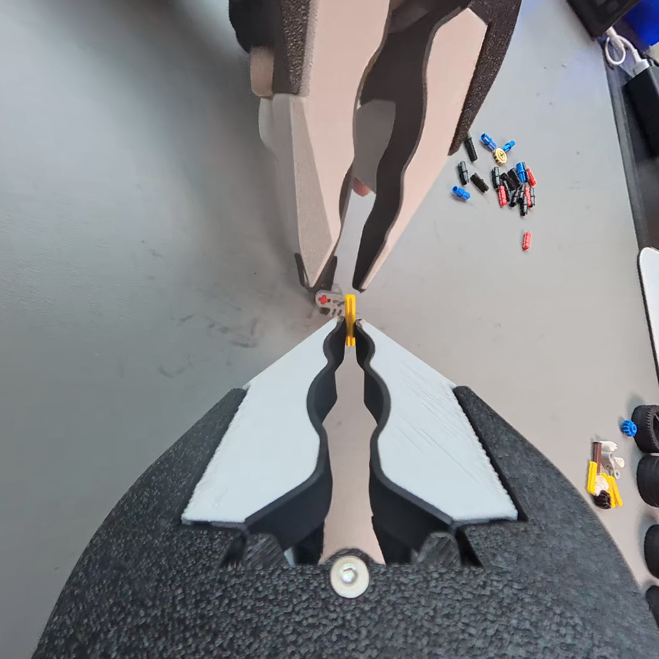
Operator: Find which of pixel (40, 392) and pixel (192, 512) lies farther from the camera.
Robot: pixel (40, 392)
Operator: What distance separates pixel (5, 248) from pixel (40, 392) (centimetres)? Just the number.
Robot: 5.4
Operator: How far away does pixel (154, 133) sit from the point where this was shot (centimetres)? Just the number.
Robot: 16.9
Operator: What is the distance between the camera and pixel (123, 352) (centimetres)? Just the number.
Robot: 14.1
